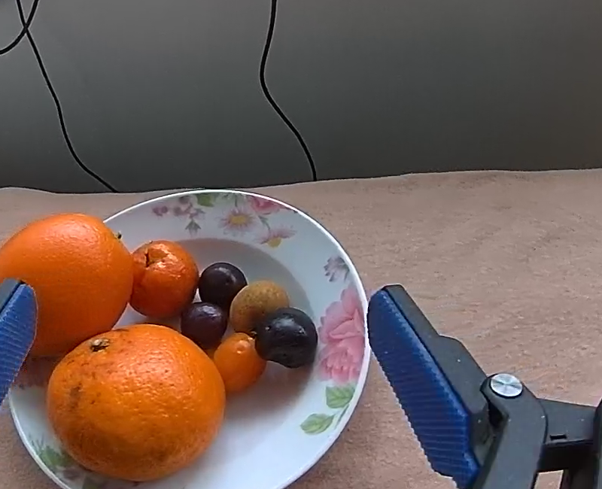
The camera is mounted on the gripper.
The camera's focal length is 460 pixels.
Question: Tell me how far it is between the spot at pixel (536, 186) and the spot at pixel (417, 16).
1. 6.8 inches
2. 3.7 inches
Answer: 1.

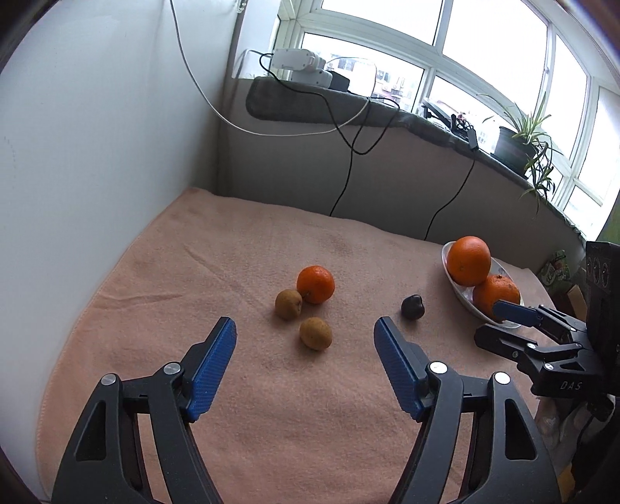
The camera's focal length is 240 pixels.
Question: Tell me how far it is between the spot at pixel (349, 366) and the spot at pixel (347, 104).
1. 8.9 inches
2. 4.8 inches
3. 31.0 inches
4. 16.6 inches
Answer: 4.

